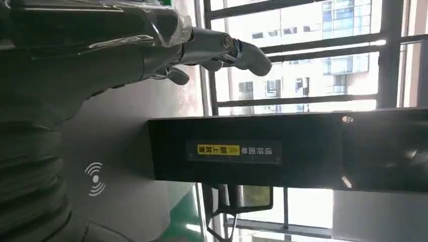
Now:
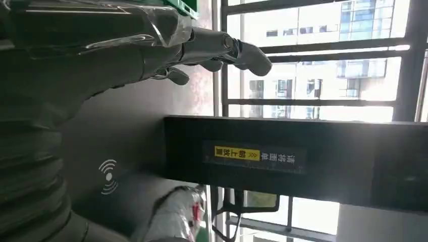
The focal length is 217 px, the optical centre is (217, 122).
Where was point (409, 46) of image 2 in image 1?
[385, 41]
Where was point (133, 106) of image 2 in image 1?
[116, 111]
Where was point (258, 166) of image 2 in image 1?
[238, 160]
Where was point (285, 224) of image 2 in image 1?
[282, 222]
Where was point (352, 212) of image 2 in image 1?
[346, 204]
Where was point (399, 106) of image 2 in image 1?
[381, 99]
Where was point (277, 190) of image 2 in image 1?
[259, 182]
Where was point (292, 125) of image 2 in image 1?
[269, 119]
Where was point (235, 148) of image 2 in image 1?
[217, 145]
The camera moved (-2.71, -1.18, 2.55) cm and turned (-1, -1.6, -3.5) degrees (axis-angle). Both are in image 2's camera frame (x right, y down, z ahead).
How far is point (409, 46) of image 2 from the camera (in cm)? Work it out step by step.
In image 1: (385, 41)
Lens distortion: small
With the camera's turn undone = (385, 41) rotated by (1, 1.6, 3.5) degrees = (401, 46)
Parallax in x = 401 - 409 = -8 px, too small to triangulate
Depth ~ 186.2 cm
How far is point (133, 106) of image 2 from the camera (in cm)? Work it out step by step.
In image 1: (116, 111)
Lens distortion: small
With the camera's turn undone = (116, 111) rotated by (1, 1.6, 3.5) degrees = (124, 101)
Parallax in x = 124 - 133 = -9 px, too small to triangulate
Depth ~ 40.0 cm
